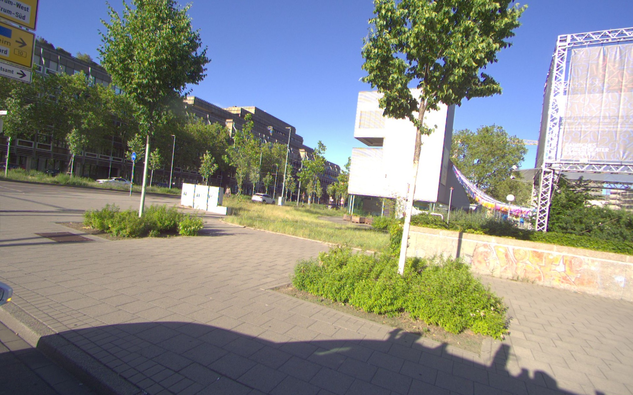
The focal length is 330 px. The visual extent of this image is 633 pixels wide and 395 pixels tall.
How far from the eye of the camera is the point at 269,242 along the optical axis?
9109mm

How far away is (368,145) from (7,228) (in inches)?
1402

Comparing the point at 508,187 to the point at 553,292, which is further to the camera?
the point at 508,187

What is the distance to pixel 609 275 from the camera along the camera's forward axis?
687 cm

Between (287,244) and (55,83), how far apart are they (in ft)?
185

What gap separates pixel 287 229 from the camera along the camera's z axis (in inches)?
454

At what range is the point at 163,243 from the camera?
7.29m

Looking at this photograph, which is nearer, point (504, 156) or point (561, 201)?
point (561, 201)

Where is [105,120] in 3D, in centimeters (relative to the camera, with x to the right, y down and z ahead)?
(-3460, -1342, 5303)

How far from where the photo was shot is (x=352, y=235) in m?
13.3

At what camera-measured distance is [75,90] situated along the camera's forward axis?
5007 cm

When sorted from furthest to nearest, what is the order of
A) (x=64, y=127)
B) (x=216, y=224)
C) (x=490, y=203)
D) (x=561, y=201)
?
(x=64, y=127), (x=490, y=203), (x=561, y=201), (x=216, y=224)

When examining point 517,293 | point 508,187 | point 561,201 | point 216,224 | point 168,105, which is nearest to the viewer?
point 517,293

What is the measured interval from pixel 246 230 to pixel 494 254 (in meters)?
7.44

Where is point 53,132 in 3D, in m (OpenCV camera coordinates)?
(-45.44, -12.23, 55.97)

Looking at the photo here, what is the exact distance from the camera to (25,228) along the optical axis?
292 inches

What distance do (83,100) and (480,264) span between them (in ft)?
218

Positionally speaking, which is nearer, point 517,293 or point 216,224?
point 517,293

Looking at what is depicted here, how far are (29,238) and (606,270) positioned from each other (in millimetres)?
11902

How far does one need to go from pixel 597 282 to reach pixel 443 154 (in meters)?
26.5

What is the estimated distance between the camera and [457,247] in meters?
8.33

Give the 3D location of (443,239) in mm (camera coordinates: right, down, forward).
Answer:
(3294, 827, 8505)

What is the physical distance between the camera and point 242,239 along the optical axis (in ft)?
29.3
